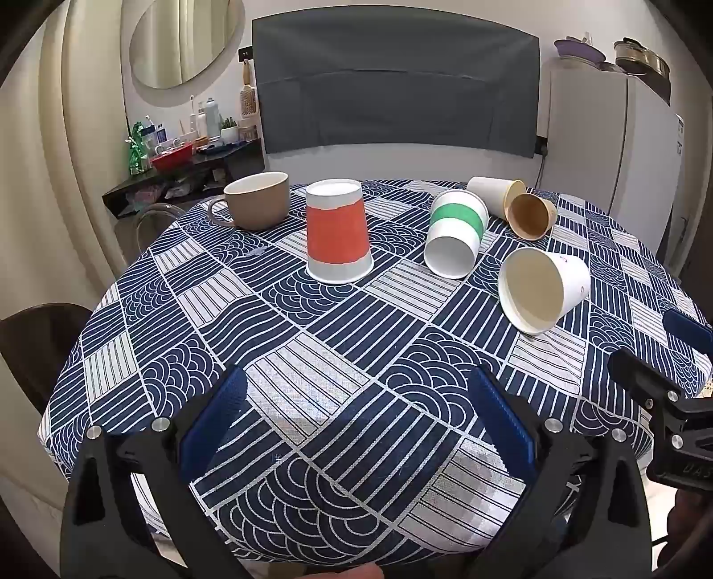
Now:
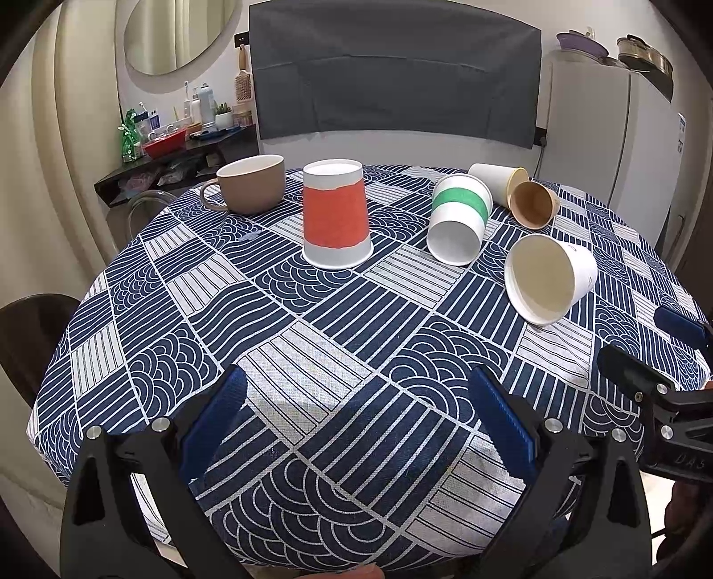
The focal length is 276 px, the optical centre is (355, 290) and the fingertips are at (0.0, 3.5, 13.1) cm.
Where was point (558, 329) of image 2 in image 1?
[551, 337]
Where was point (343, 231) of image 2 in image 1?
[344, 248]
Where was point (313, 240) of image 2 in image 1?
[316, 256]
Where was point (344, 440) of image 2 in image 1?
[343, 441]
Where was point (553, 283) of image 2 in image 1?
[545, 294]
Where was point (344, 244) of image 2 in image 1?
[345, 260]
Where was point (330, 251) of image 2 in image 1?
[332, 266]
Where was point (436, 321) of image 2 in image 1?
[431, 332]
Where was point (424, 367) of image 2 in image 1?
[418, 375]
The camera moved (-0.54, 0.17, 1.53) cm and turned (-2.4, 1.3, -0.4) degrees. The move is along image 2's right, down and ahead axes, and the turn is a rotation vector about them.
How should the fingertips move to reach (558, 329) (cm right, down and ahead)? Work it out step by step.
In image 1: (551, 337)
Lens distortion: too large to triangulate
Depth ≈ 19.4 cm
Right of the camera ≈ 18.1 cm
Down from the camera ≈ 3.4 cm
Offset = (right, down, depth) − fingertips = (18.1, 3.4, 19.4) − (0.0, 3.5, 13.1) = (18.1, -0.1, 6.3) cm
Between the fingers? no
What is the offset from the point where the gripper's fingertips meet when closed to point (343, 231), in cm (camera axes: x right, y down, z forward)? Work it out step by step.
In image 1: (344, 248)
Lens distortion: small
With the camera's turn undone = (344, 248) rotated by (2.4, -1.3, 0.4) degrees = (338, 236)
Disparity in x = 338 − 343 = -5 px, too small to triangulate
Depth ≈ 24.1 cm
Right of the camera = (x − centre x) × depth ÷ focal length = (343 − 355) × 24.1 ÷ 276 = -1.0 cm
Down from the camera = (y − centre y) × depth ÷ focal length = (231 − 290) × 24.1 ÷ 276 = -5.2 cm
Offset = (right, down, depth) − fingertips = (-1.0, -5.2, 24.1) − (0.0, 3.5, 13.1) = (-1.0, -8.7, 11.0) cm
Between the fingers? no
